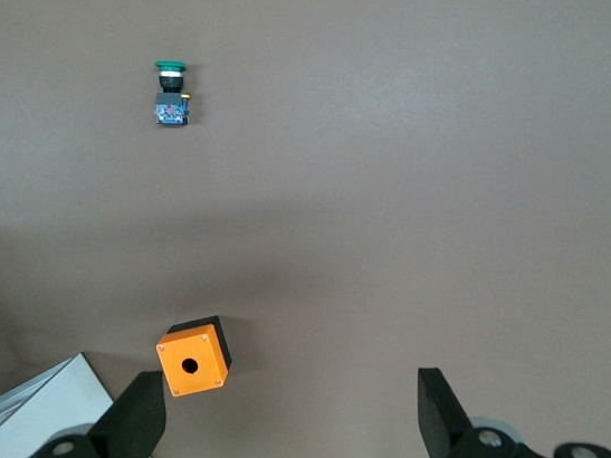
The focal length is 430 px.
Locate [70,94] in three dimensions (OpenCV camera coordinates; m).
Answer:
(-0.312, -0.179, 0.578)

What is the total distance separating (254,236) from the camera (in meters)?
0.608

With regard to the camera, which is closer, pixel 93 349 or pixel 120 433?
pixel 120 433

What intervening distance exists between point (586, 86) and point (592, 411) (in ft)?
1.577

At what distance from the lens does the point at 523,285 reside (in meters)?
0.608

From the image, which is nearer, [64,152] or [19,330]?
[64,152]

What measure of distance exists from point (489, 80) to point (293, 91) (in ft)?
0.851

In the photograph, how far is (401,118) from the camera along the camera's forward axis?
0.569 meters

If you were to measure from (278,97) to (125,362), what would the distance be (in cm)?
44.6

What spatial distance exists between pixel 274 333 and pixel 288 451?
199 millimetres

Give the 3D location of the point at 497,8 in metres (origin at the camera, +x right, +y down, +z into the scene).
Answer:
(0.246, -0.283, 0.536)

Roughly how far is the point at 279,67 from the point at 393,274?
32.2 cm

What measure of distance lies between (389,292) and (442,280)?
7.8 cm

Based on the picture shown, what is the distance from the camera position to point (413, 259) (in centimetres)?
60.7

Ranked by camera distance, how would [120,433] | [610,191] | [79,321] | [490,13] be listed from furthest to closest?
[79,321]
[610,191]
[490,13]
[120,433]

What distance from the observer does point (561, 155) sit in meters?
0.570

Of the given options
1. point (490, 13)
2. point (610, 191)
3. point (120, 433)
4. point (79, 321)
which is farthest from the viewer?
point (79, 321)

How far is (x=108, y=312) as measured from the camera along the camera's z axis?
2.093ft

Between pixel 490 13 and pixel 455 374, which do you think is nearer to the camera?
pixel 490 13

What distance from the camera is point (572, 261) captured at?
599 mm

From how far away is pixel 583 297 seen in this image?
609mm

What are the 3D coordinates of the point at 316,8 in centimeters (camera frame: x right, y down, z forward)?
(1.4, -28.3, 54.5)

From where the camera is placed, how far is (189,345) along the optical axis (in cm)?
58.0
